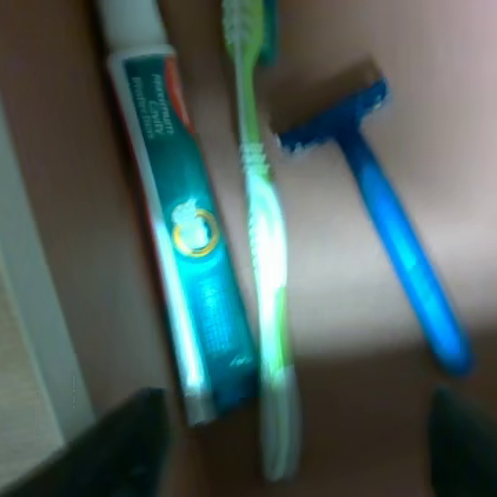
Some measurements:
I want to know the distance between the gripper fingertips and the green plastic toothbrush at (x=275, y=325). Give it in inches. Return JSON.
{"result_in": 2.7}
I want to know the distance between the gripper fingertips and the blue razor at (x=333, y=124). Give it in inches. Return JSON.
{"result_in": 4.0}
